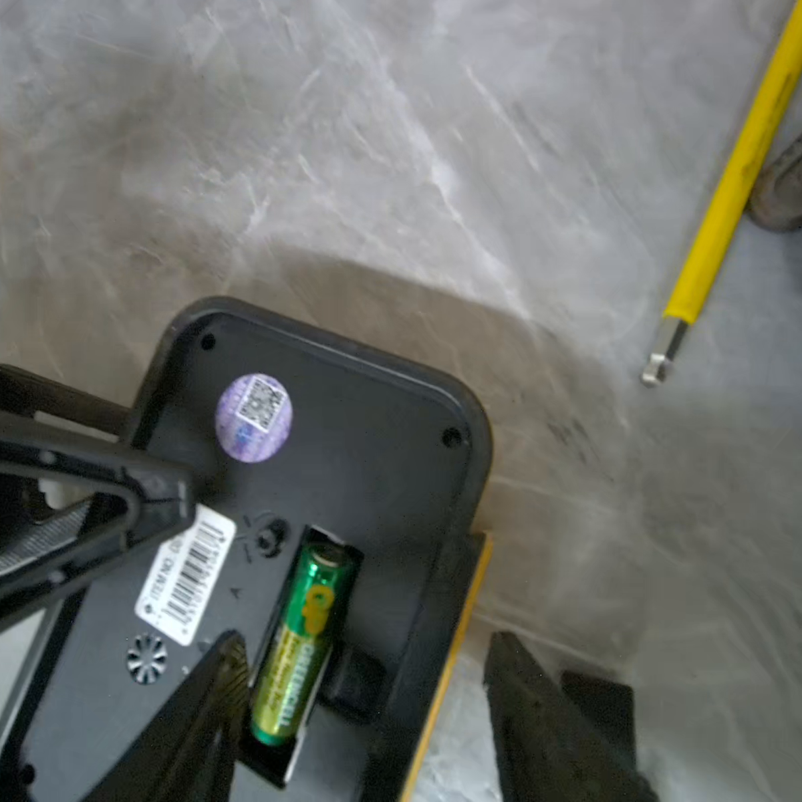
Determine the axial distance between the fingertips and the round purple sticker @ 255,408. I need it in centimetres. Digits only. 5.4
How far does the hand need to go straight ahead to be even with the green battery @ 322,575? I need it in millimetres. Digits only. 20
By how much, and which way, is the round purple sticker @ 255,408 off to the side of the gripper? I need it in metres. left by 0.032
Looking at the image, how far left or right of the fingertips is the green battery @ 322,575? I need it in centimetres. left by 1.1
